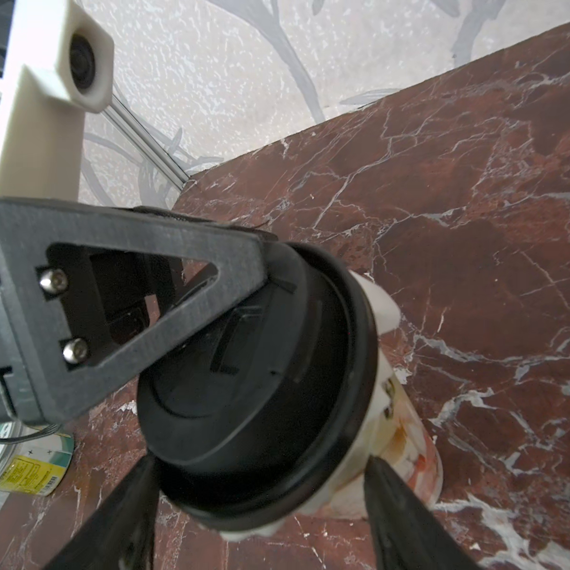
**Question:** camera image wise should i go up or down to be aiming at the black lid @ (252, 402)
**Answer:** Up.

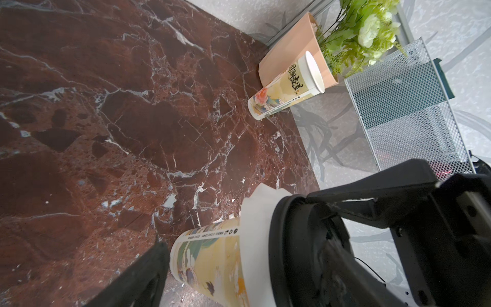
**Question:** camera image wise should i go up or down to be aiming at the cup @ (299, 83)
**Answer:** Up.

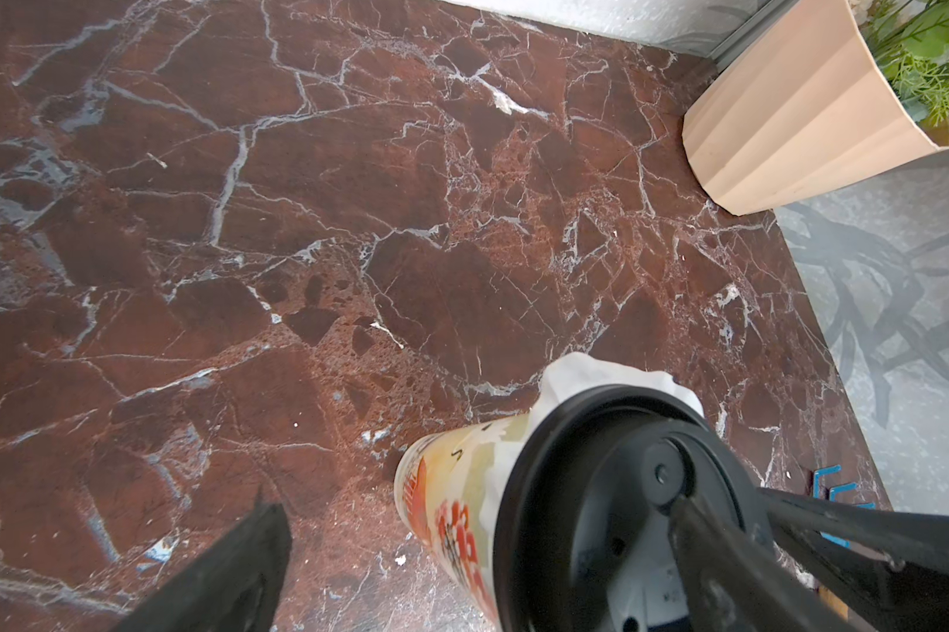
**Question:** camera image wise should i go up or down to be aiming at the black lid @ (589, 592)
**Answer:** Down.

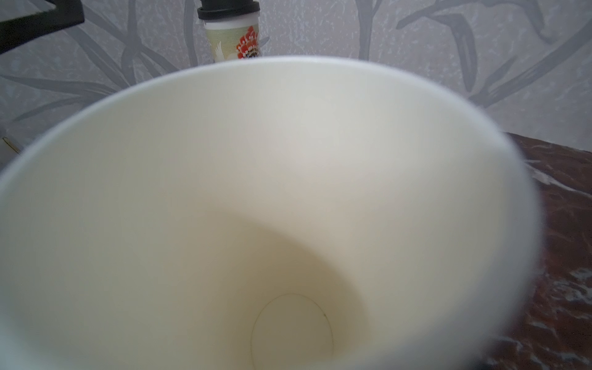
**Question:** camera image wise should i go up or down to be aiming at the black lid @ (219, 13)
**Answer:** Up.

